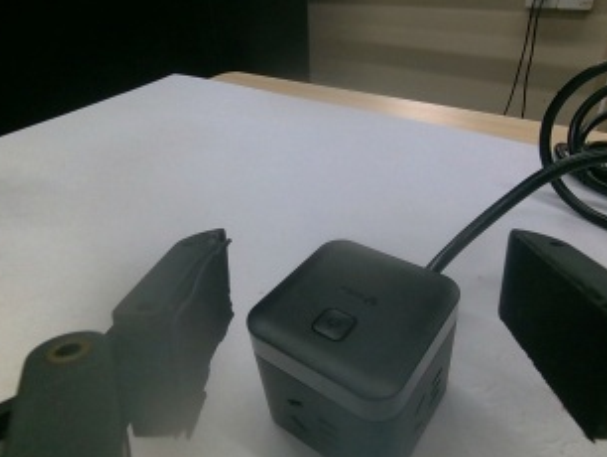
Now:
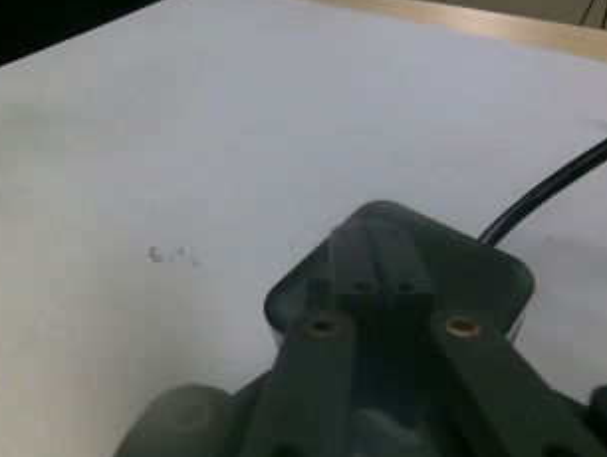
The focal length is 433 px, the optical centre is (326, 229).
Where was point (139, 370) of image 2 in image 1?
hidden
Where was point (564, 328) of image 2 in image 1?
[495, 346]
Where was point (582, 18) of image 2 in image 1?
[505, 110]
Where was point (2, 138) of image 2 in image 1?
out of view
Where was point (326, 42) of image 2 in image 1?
[285, 125]
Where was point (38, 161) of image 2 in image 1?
[15, 228]
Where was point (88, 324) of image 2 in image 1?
hidden
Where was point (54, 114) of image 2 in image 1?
[30, 186]
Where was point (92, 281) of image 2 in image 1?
[72, 331]
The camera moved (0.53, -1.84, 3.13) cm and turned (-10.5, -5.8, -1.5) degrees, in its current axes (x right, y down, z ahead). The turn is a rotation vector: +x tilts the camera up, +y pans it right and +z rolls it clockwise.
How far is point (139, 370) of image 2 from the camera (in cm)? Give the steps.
Match in image 1: hidden, so can't triangulate
Estimated depth ≈ 17.7 cm
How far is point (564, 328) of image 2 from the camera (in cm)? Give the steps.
Match in image 1: (495, 346)
Lens distortion: small
Corrected for the turn = (495, 346) rotated by (10.5, 5.8, 1.5) degrees = (539, 272)
Parallax in y = 272 - 328 = -56 px
Pixels from centre = 272 - 229 = 43 px
Depth = (focal length · move down - pixels from centre · move ahead) / parallax = (433 · (-1.84) - 43 · 3.13) / (-56) = (-796.72 - 134.59) / (-56) = -931.31 / (-56) = 16.6 cm
